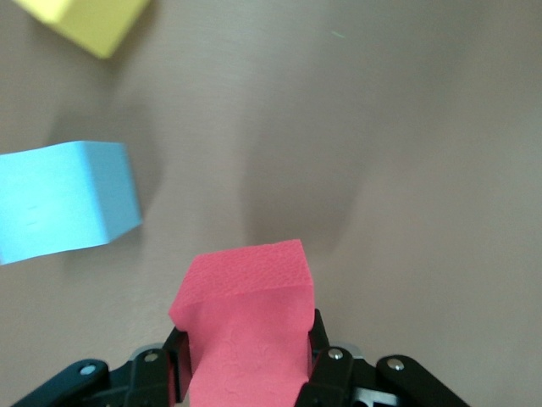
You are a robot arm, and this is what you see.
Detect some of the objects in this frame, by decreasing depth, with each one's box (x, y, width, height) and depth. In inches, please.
1. yellow foam block: [14, 0, 136, 59], 7.5 in
2. blue foam block: [0, 142, 141, 122], 7.0 in

